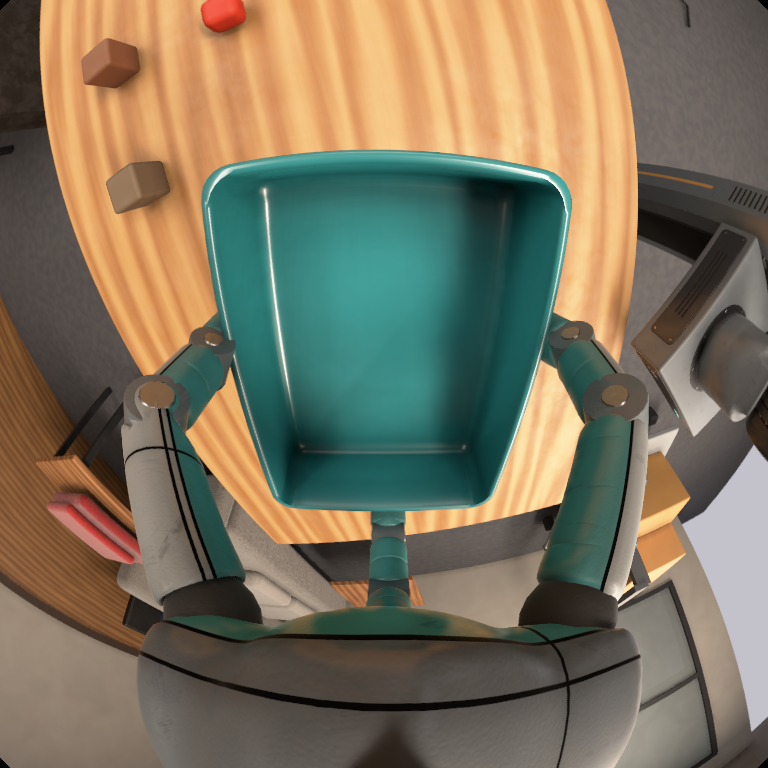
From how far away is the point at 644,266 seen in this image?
3.457 ft

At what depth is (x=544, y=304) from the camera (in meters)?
0.094

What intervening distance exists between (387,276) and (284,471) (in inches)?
4.24

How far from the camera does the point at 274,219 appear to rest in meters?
0.113

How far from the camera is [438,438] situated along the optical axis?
0.179 meters

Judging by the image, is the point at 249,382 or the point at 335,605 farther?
the point at 335,605

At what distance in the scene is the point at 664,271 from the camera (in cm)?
105.5

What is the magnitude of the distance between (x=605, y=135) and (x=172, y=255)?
0.606 metres

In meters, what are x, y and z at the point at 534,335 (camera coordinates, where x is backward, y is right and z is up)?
(-0.102, 0.052, 0.017)

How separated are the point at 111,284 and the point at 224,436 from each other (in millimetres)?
344

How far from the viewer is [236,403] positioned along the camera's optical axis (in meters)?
0.508

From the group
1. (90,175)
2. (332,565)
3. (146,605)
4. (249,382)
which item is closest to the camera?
(249,382)

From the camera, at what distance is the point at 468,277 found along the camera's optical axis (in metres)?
0.128

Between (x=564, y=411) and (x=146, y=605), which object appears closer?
(x=564, y=411)

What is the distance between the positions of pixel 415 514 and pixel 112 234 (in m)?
0.814

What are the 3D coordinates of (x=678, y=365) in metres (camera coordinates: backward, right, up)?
(-0.333, 0.430, 0.027)

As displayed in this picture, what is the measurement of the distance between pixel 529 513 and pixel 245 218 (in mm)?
2593

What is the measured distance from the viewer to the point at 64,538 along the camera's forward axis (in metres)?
1.206

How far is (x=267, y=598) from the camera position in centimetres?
169.4

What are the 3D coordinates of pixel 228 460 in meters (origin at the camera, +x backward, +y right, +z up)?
(-0.596, -0.318, -0.157)

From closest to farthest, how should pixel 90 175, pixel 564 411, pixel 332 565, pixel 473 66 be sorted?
1. pixel 473 66
2. pixel 90 175
3. pixel 564 411
4. pixel 332 565

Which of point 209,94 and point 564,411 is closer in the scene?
point 209,94
